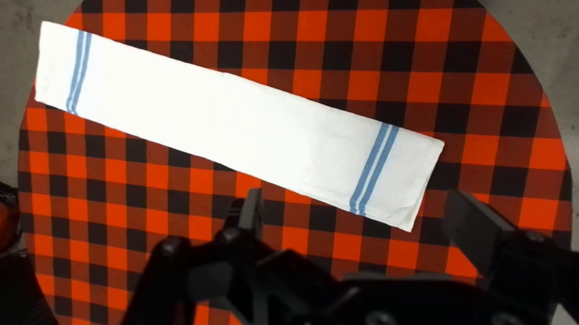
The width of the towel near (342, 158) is 13.8 cm.
